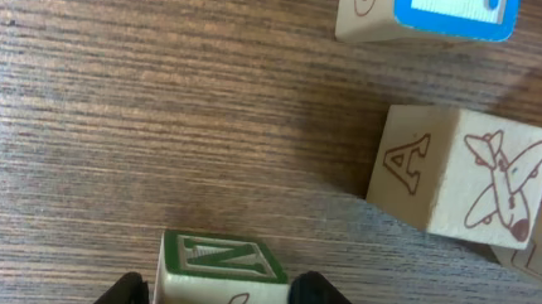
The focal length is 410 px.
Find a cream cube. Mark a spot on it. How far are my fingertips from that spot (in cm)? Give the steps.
Where the fingertips would meet: at (223, 293), depth ~ 9.5 cm
Cream cube: at (461, 165), depth ~ 9.5 cm
Ahead = object depth - fingertip depth = 9.5 - 9.5 = 0.0 cm
Right of the fingertips ~ 5.6 cm
Down from the fingertips ~ -3.0 cm
Distance = sqrt(ahead**2 + right**2 + down**2) = sqrt(0.0**2 + 5.6**2 + (-3.0)**2) = 6.4 cm
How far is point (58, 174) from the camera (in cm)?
11.3
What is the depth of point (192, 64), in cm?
11.4
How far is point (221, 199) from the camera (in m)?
0.12
